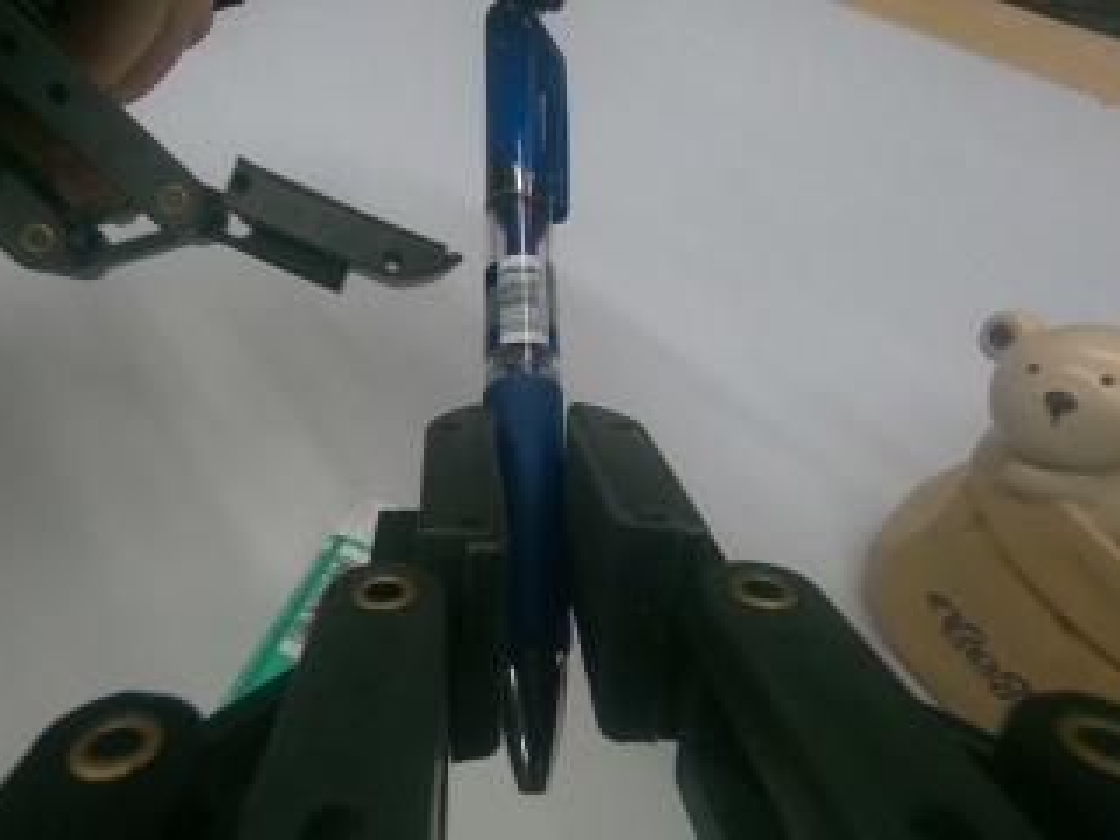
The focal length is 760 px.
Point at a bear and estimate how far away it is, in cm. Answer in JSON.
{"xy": [1090, 383], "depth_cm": 12.6}
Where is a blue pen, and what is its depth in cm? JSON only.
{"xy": [526, 68], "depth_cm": 13.0}
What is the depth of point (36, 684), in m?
0.216
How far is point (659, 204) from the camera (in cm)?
32.1
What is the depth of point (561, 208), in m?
0.125
